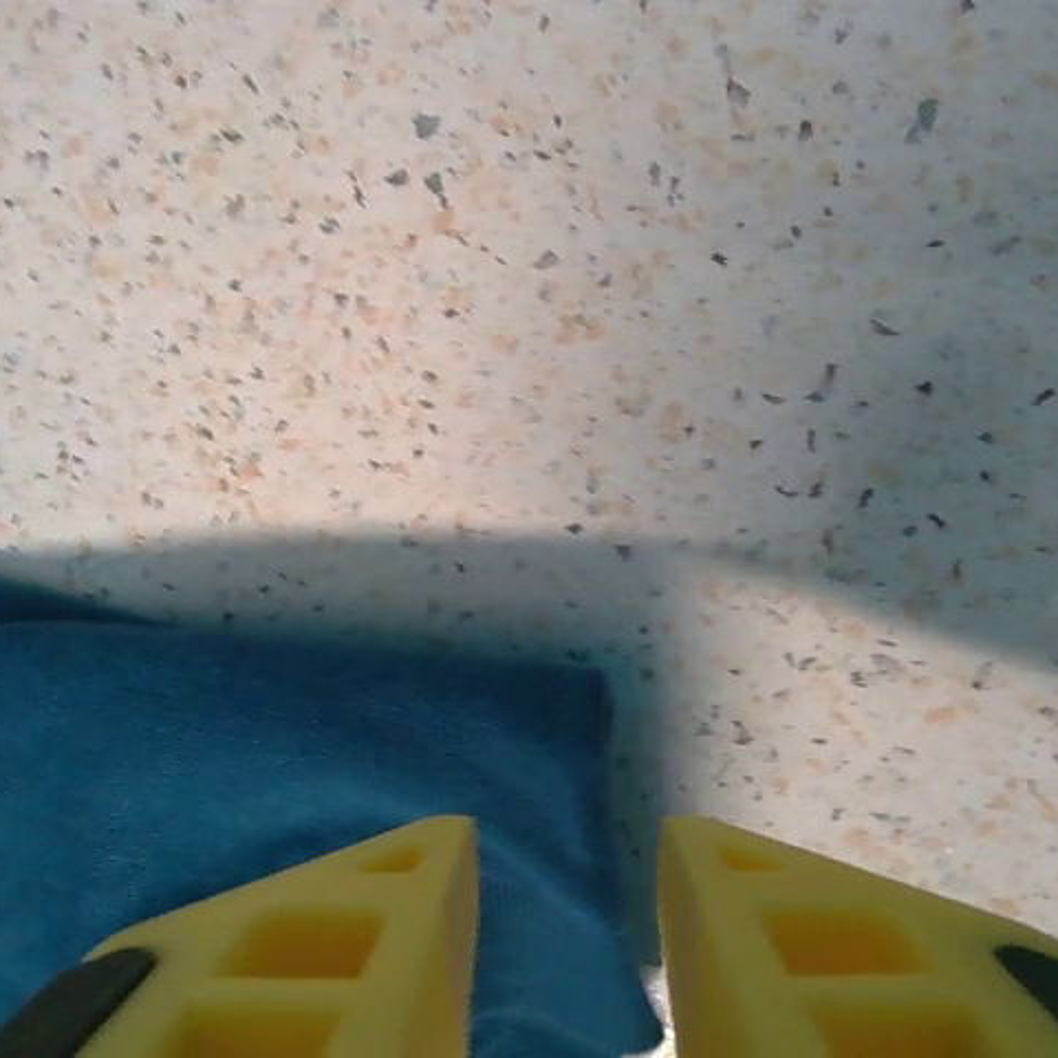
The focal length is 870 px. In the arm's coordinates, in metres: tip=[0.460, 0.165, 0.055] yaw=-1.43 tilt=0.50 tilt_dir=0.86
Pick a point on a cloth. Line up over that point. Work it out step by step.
Cloth: pixel (69, 772)
Spot straight below the gripper: (658, 740)
Error right in the image ≈ -0.102 m
Error up in the image ≈ -0.011 m
Image right, in the arm's axes = (cos(yaw), sin(yaw)) = (cos(-1.43), sin(-1.43)) = (0.140, -0.990)
Image up, in the arm's axes = (-sin(yaw), cos(yaw)) = (0.990, 0.140)
Move = error right × image right + error up × image up = -0.102 × (0.140, -0.990) + (-0.011) × (0.990, 0.140) = (-0.025, 0.099) m
Target = tip + move = (0.460, 0.165) + (-0.025, 0.099) = (0.435, 0.264) m
Length of the move = √((-0.025)² + 0.099²) = 0.102 m
Lined up before the move (within 0.02 m)? 0.102 ≥ 0.02, so no
